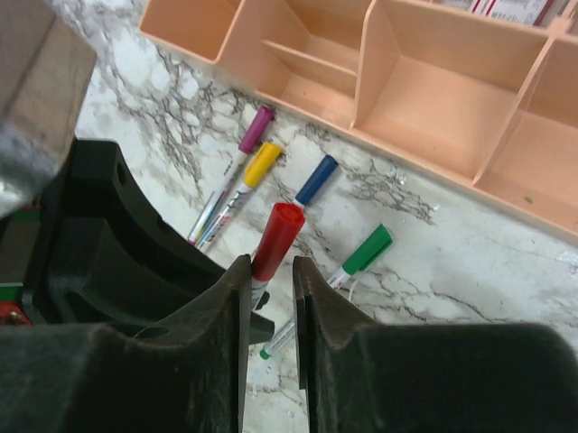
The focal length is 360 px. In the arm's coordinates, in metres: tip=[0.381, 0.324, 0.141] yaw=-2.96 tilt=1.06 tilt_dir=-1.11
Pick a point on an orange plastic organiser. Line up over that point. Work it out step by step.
Orange plastic organiser: at (464, 95)
Where the gripper would land: (274, 261)
Error right in the image ≈ 0.079 m
Error up in the image ≈ 0.096 m
Image right, in the arm's axes = (cos(yaw), sin(yaw)) = (cos(-2.96), sin(-2.96)) = (-0.984, -0.181)
Image up, in the arm's axes = (-sin(yaw), cos(yaw)) = (0.181, -0.984)
Move = error right × image right + error up × image up = 0.079 × (-0.984, -0.181) + 0.096 × (0.181, -0.984) = (-0.060, -0.109) m
New position = tip + move = (0.381, 0.324) + (-0.060, -0.109) = (0.321, 0.215) m
Distance to move = √((-0.060)² + (-0.109)²) = 0.124 m
Lined up to begin with (within 0.02 m)? 0.124 ≥ 0.02, so no
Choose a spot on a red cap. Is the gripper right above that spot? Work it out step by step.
Red cap: at (285, 221)
Where the gripper would land: (274, 261)
Error right in the image ≈ 0.017 m
Error up in the image ≈ 0.014 m
Image right, in the arm's axes = (cos(yaw), sin(yaw)) = (cos(-2.96), sin(-2.96)) = (-0.984, -0.181)
Image up, in the arm's axes = (-sin(yaw), cos(yaw)) = (0.181, -0.984)
Move = error right × image right + error up × image up = 0.017 × (-0.984, -0.181) + 0.014 × (0.181, -0.984) = (-0.014, -0.017) m
New position = tip + move = (0.381, 0.324) + (-0.014, -0.017) = (0.367, 0.307) m
Distance to move = √((-0.014)² + (-0.017)²) = 0.022 m
Lined up (within 0.02 m)? 0.022 ≥ 0.02, so no
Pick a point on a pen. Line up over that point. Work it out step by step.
Pen: at (380, 241)
Where the gripper would land: (274, 261)
Error right in the image ≈ 0.021 m
Error up in the image ≈ 0.012 m
Image right, in the arm's axes = (cos(yaw), sin(yaw)) = (cos(-2.96), sin(-2.96)) = (-0.984, -0.181)
Image up, in the arm's axes = (-sin(yaw), cos(yaw)) = (0.181, -0.984)
Move = error right × image right + error up × image up = 0.021 × (-0.984, -0.181) + 0.012 × (0.181, -0.984) = (-0.018, -0.016) m
New position = tip + move = (0.381, 0.324) + (-0.018, -0.016) = (0.363, 0.308) m
Distance to move = √((-0.018)² + (-0.016)²) = 0.024 m
Lined up to begin with (within 0.02 m)? 0.024 ≥ 0.02, so no
